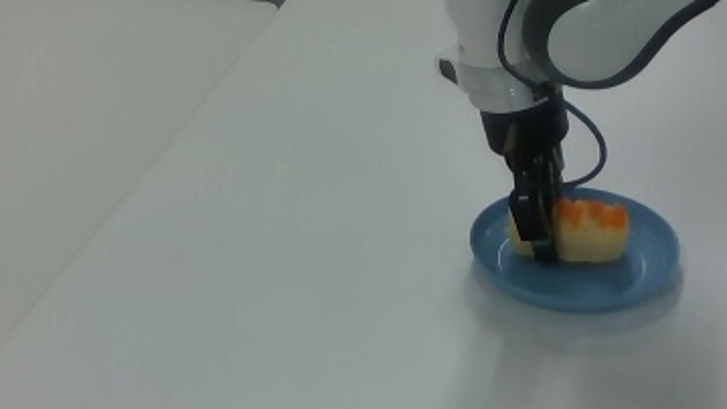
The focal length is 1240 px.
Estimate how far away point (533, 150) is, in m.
1.111
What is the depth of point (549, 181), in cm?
114.3
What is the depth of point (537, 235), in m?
1.144
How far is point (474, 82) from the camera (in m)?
1.083
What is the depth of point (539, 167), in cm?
113.3
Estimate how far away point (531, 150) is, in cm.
111.1
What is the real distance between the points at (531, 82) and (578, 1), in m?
0.151
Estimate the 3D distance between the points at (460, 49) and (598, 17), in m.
0.181
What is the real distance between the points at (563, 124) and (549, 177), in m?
0.052
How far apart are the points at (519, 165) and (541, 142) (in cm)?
3.0
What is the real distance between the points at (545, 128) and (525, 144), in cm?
2.3
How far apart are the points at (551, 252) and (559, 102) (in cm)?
15.4
